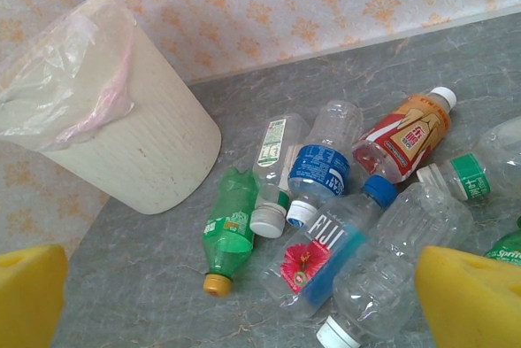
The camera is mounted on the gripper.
Which direction, right or left in the image, do you nudge the blue-labelled bottle located at 319,173 to move it nearer the green bottle located at 226,235?
Options: right | left
left
If this photo were flipped left-to-right, would the blue-labelled bottle located at 319,173 appear to the left or right of the green bottle located at 226,235?
Options: left | right
left
